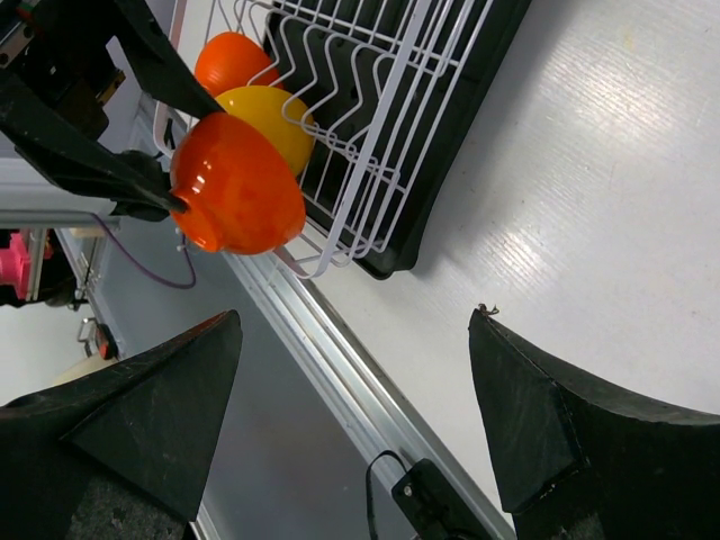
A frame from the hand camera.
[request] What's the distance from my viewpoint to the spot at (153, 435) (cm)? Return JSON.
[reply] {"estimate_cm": 9.0}
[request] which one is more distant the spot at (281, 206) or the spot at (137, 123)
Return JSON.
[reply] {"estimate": "spot at (137, 123)"}
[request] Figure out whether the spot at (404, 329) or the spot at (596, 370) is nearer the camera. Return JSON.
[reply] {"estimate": "spot at (596, 370)"}
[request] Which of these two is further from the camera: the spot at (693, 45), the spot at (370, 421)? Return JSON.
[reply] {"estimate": "spot at (370, 421)"}
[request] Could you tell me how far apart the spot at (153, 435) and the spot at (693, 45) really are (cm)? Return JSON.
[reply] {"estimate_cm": 38.2}
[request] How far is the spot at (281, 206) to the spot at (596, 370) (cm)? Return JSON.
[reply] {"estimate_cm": 27.5}
